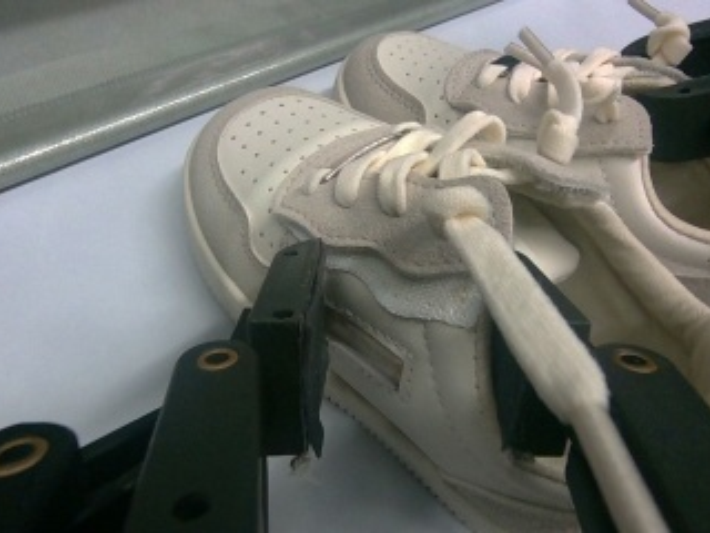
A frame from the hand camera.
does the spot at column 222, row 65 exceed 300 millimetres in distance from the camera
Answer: Nope.
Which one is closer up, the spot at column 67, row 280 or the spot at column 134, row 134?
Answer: The spot at column 67, row 280.
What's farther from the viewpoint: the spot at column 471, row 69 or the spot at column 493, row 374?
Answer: The spot at column 471, row 69.
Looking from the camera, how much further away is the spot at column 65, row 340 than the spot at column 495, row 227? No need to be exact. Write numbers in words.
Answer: Forty-four millimetres.
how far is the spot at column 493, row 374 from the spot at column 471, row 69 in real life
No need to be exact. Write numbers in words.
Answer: One hundred ten millimetres.
